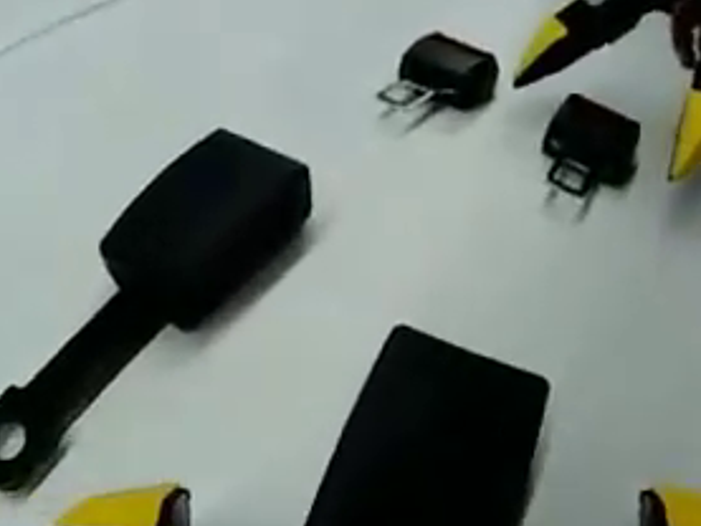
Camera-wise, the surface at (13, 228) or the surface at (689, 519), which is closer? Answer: The surface at (689, 519)
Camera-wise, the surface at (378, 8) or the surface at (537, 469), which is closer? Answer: The surface at (537, 469)
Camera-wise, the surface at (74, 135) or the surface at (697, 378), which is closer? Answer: The surface at (697, 378)
